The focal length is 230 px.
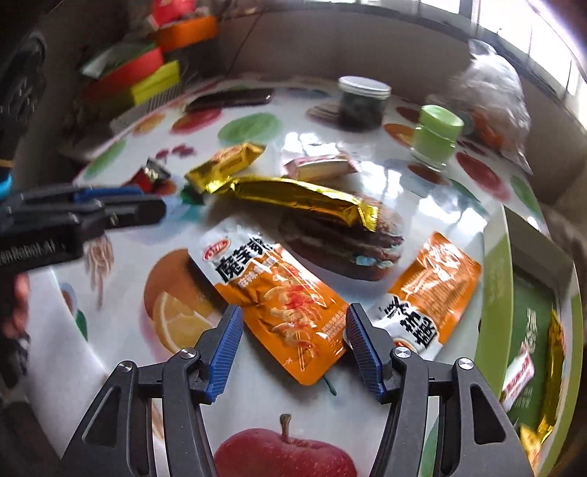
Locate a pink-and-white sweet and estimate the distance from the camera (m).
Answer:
(319, 167), 0.183 m

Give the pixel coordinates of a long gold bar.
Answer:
(297, 198)

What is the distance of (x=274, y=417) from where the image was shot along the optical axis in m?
0.097

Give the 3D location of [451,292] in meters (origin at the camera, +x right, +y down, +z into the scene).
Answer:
(0.109, 0.029, 0.125)

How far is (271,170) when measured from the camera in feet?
0.673

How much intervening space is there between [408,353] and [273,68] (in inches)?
25.45

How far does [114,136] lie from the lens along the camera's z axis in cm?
32.4

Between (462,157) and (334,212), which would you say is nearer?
(334,212)

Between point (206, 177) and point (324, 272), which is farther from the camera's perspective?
point (206, 177)

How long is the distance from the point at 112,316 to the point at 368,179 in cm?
25.0

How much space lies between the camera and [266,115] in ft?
0.927

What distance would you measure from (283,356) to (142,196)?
0.124 metres

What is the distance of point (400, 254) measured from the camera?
0.151 m

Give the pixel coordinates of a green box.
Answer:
[495,294]

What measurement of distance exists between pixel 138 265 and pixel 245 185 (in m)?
0.108

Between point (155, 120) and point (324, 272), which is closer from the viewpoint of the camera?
point (324, 272)

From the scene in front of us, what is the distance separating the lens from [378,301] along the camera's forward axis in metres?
0.131

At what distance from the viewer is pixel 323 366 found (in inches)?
4.16

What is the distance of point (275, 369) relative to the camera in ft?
0.370

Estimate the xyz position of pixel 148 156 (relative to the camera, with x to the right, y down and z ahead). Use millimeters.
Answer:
(-196, -126, 242)
